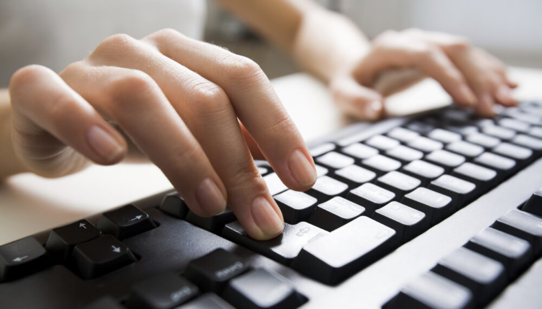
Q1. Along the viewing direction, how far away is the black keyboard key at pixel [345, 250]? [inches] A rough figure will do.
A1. Around 7 inches.

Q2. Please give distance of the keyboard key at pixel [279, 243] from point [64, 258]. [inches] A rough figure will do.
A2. Around 2 inches.

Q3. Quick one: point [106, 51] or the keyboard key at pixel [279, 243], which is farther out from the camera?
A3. Point [106, 51].

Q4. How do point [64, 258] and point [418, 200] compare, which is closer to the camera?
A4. Point [64, 258].

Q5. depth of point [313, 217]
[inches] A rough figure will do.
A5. Around 7 inches.

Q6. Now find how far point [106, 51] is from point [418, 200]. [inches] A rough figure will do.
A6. Around 4 inches.

